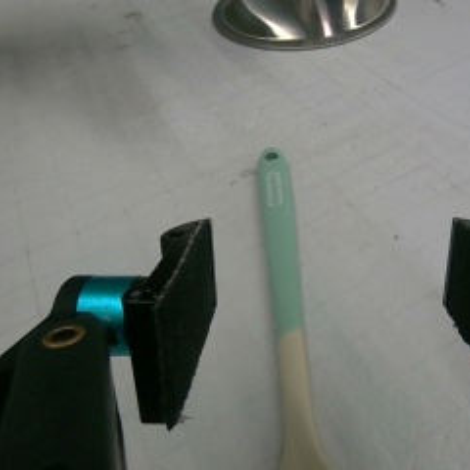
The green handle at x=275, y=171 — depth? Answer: 21.9 cm.
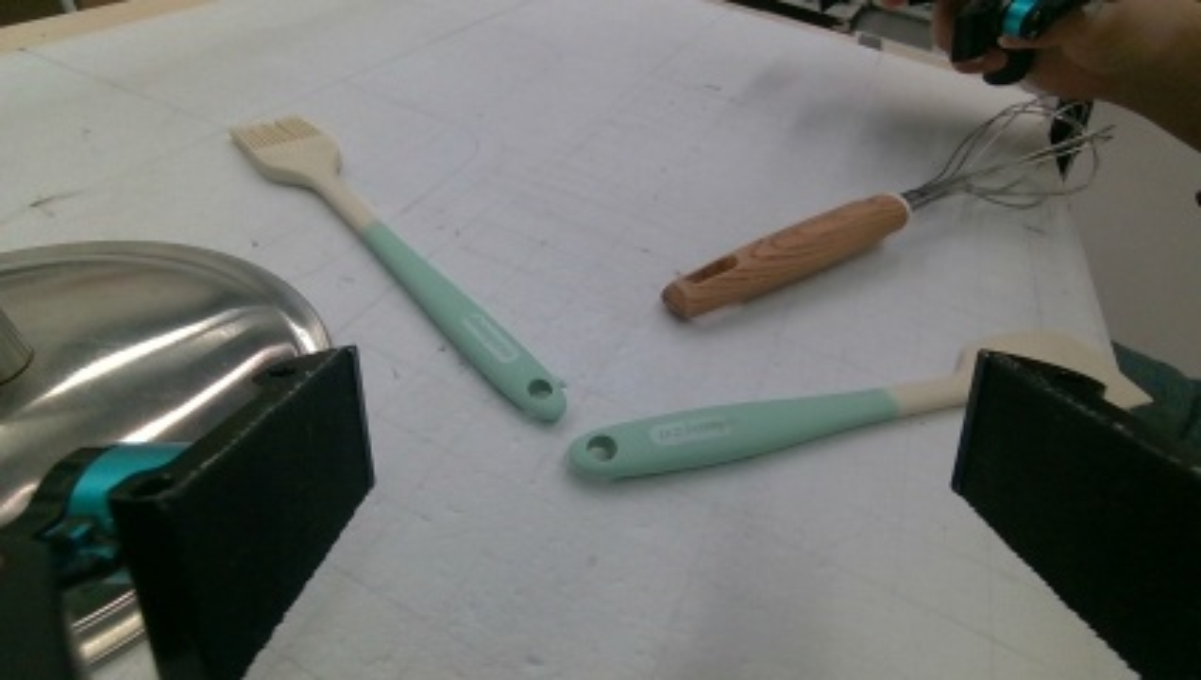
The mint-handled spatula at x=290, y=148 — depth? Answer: 25.7 cm.
